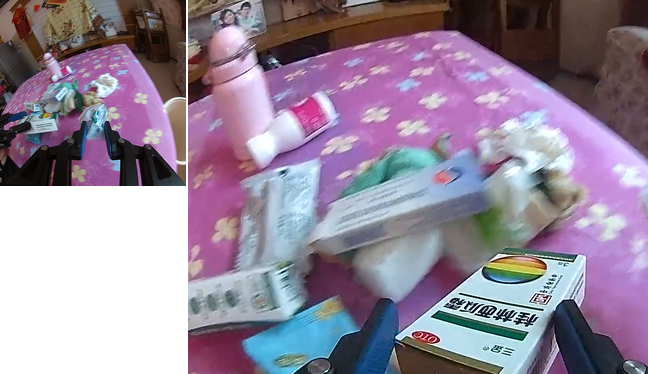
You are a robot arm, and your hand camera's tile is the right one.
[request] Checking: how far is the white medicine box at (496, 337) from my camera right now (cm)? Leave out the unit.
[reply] 10
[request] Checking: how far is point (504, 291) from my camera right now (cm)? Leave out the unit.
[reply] 13
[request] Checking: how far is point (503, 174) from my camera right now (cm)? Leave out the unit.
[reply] 22
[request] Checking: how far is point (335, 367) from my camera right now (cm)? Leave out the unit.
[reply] 8
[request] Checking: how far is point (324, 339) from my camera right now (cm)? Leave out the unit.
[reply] 18
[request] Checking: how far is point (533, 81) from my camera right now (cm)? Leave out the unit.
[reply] 50
